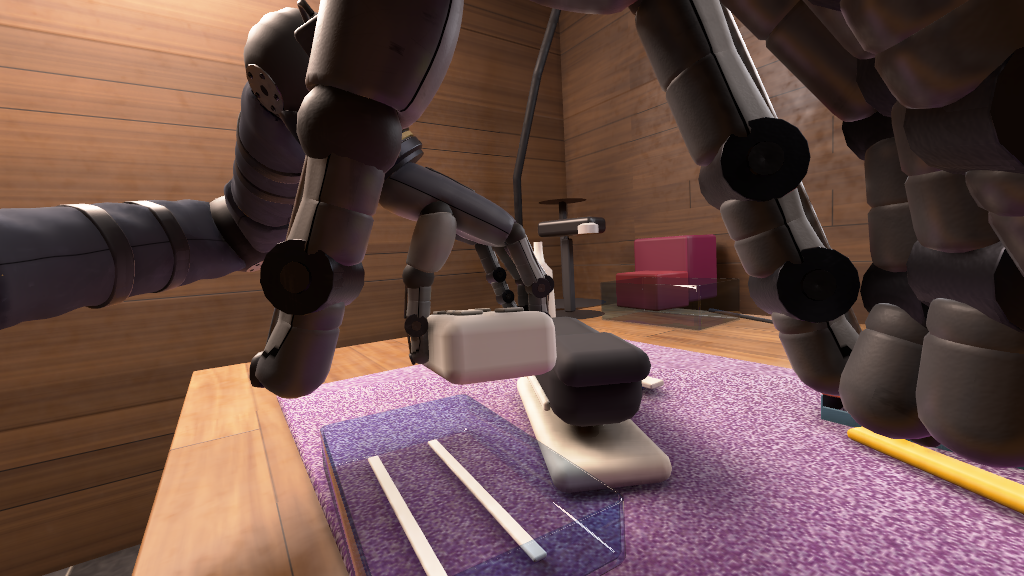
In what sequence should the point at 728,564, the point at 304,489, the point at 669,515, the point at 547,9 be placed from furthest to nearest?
the point at 547,9 → the point at 304,489 → the point at 669,515 → the point at 728,564

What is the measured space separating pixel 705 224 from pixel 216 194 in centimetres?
207.6

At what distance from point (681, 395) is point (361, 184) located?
2.175 ft

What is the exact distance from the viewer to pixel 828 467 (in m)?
0.43

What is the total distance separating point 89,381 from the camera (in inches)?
59.05

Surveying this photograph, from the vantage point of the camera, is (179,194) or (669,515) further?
(179,194)

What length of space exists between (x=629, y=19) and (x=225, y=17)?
1837 millimetres

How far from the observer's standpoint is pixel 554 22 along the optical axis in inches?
77.90

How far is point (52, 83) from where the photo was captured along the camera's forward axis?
1.42m

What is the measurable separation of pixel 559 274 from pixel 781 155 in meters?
2.63

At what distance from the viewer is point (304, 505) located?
17.20 inches

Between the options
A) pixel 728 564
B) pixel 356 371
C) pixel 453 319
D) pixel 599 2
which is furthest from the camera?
pixel 356 371

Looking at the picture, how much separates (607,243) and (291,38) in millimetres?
2307

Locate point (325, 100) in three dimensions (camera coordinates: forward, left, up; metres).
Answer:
(0.088, 0.039, 0.039)

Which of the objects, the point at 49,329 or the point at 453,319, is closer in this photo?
the point at 453,319

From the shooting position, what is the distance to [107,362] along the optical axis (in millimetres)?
1524

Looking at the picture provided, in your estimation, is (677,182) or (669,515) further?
(677,182)

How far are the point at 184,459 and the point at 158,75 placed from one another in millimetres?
1680

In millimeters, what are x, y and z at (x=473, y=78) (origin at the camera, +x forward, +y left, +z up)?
(2302, 208, 1134)

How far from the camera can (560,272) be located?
269.7 centimetres

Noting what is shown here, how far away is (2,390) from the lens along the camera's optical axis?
138.5 cm

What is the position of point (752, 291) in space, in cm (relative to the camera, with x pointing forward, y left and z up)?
(9.2, -5.2, -0.1)

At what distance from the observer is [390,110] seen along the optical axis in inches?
3.74
